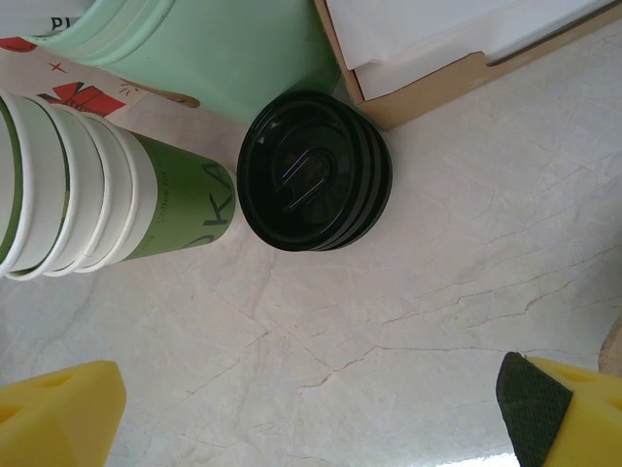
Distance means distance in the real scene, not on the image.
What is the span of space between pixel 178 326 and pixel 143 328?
4.4 cm

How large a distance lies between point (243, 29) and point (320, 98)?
5.4 cm

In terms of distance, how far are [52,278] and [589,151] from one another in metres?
0.48

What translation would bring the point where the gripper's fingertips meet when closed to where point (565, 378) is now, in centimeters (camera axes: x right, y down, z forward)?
(5.0, -0.6, -1.7)

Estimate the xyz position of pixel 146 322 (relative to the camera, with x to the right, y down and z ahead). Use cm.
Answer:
(-14.5, 7.9, 34.4)

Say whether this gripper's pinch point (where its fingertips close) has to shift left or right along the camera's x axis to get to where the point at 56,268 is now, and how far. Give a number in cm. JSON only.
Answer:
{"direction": "left", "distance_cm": 11.2}

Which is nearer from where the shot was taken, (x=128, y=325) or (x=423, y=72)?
(x=423, y=72)

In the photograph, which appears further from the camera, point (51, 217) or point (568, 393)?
point (51, 217)

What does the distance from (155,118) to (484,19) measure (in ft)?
0.87

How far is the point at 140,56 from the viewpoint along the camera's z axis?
0.16 m

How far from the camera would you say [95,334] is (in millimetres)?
377

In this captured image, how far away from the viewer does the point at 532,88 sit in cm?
20.5

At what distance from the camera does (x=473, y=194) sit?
0.720 ft

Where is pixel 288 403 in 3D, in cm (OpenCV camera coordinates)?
(-1.3, 12.3, 27.8)

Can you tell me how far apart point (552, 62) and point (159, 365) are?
36.0 centimetres

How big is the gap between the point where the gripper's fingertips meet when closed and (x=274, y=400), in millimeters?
212

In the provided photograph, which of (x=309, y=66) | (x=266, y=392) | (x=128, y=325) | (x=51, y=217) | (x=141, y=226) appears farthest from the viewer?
(x=128, y=325)

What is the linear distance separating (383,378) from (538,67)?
20.2cm

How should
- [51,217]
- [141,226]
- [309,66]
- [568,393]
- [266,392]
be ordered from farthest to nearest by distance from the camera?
[266,392] > [309,66] > [141,226] > [51,217] > [568,393]

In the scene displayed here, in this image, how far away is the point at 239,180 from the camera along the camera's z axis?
24.1 centimetres

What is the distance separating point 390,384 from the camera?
0.24 m

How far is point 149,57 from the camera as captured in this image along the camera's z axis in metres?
0.16

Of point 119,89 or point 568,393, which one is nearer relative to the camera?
point 568,393

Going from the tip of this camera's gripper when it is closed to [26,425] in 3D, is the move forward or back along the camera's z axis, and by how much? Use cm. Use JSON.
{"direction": "back", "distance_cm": 2.9}

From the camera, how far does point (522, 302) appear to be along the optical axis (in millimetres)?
209

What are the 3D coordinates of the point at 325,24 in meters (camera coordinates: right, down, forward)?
(0.010, -0.114, 0.206)

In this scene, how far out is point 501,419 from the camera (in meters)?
0.21
